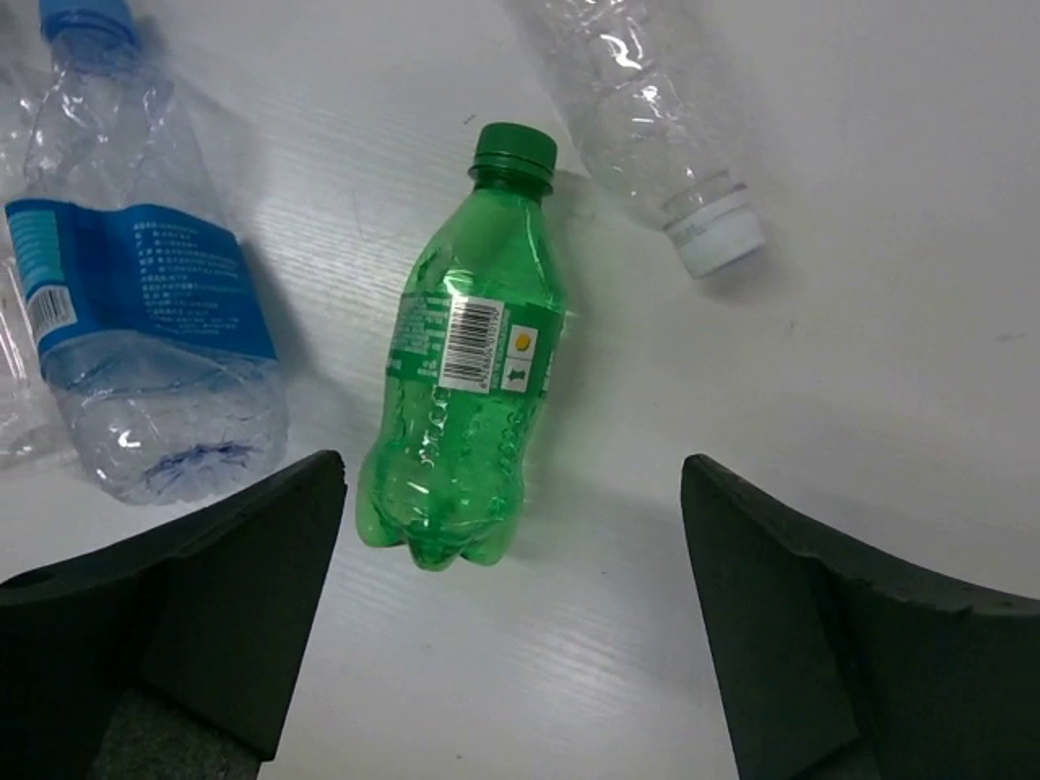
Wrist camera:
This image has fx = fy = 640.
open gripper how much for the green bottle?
2.2 in
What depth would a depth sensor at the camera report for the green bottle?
8.2 in
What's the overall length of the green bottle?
6.2 in
